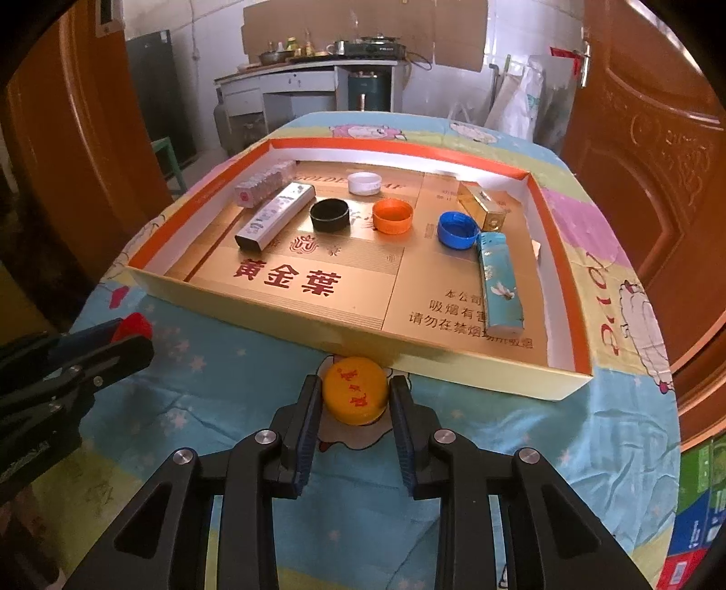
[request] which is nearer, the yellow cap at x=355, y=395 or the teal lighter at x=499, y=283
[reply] The yellow cap.
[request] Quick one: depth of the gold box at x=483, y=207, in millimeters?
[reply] 190 millimeters.
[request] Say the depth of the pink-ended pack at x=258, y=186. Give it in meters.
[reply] 0.216 meters.
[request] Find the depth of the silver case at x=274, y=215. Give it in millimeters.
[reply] 199 millimeters.
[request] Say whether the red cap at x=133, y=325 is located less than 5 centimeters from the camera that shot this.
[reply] No.
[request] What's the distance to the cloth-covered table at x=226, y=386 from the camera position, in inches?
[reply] 5.3 inches.
